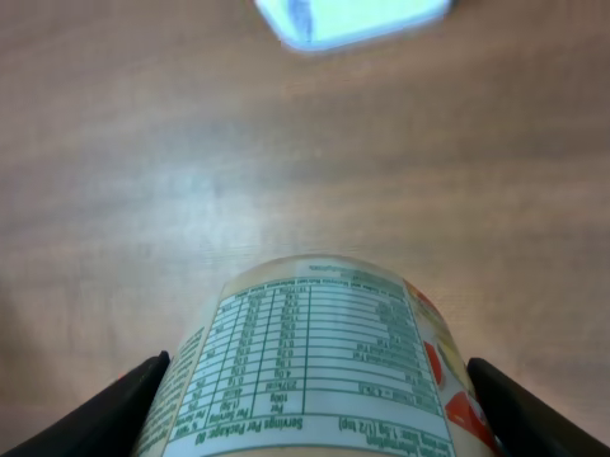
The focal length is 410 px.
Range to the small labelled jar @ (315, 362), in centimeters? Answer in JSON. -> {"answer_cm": 6.5}
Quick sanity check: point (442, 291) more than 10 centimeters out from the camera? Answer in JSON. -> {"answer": true}
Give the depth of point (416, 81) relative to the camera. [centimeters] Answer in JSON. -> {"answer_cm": 21.8}
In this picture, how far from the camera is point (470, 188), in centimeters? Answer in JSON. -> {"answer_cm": 20.6}
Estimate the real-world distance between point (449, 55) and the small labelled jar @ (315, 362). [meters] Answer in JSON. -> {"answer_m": 0.199}
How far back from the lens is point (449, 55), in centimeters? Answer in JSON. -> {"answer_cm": 21.2}
